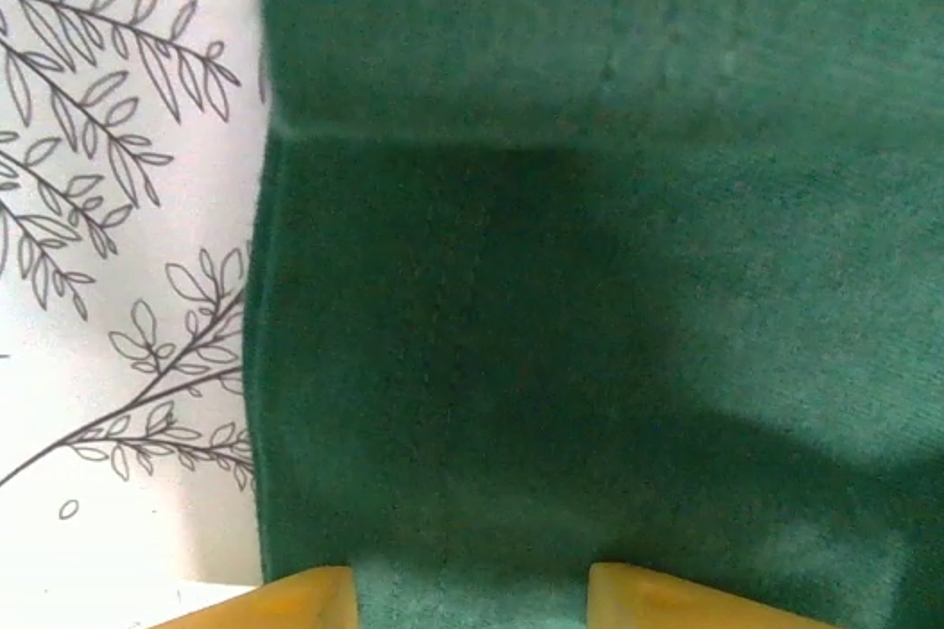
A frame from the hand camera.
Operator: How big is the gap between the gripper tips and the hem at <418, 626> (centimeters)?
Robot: 1.2 centimeters
